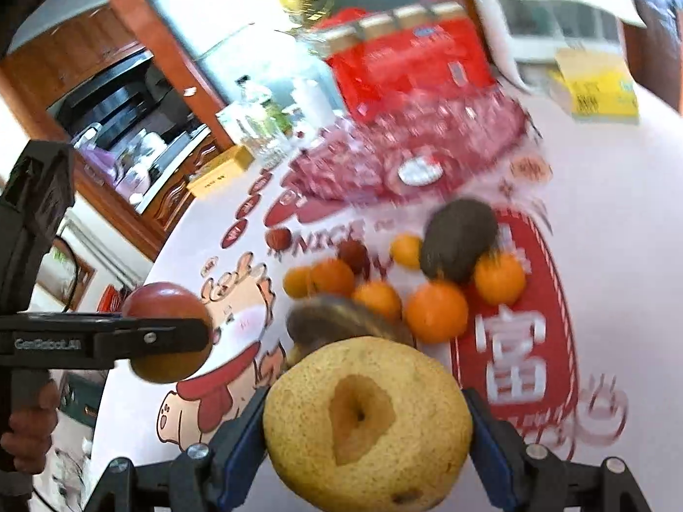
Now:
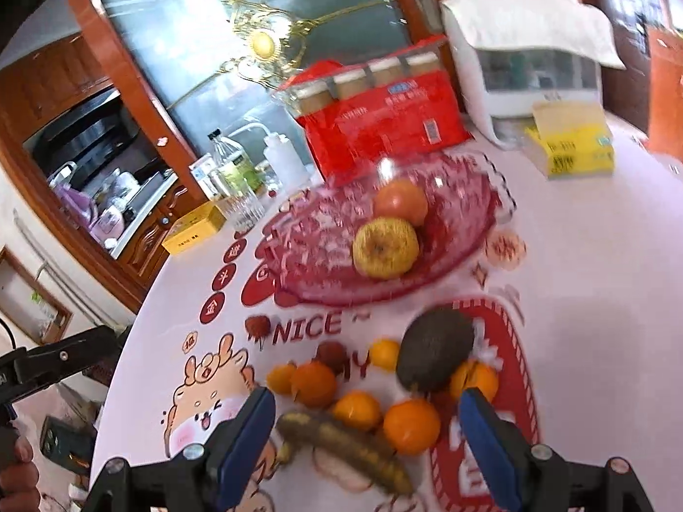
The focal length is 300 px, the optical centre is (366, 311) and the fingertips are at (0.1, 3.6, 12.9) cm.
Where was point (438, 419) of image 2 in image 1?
[465, 304]
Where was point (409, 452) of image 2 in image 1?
[430, 339]
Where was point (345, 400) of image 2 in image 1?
[364, 290]
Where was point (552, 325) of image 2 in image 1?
[579, 232]
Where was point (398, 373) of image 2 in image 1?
[422, 266]
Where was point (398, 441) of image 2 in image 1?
[419, 326]
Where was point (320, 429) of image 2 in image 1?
[333, 309]
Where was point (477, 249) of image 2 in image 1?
[502, 166]
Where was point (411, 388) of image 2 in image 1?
[434, 272]
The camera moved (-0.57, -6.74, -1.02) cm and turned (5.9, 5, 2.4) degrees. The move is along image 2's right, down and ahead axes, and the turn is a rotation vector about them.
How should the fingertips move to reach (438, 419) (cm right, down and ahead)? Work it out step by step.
Same point in image 1: (465, 304)
Lens distortion: too large to triangulate
Estimated depth ≈ 21.7 cm
Right of the camera ≈ 5.6 cm
Down from the camera ≈ 8.4 cm
From the fingertips = (right, down, depth) - fingertips = (5.6, 8.4, 21.7) - (0.1, 3.6, 12.9) = (5.5, 4.8, 8.8) cm
Between the fingers? no
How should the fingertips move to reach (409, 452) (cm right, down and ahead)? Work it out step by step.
Same point in image 1: (430, 339)
Lens distortion: too large to triangulate
Estimated depth ≈ 21.4 cm
Right of the camera ≈ 3.4 cm
Down from the camera ≈ 11.1 cm
From the fingertips = (right, down, depth) - fingertips = (3.4, 11.1, 21.4) - (0.1, 3.6, 12.9) = (3.3, 7.5, 8.5) cm
Between the fingers? no
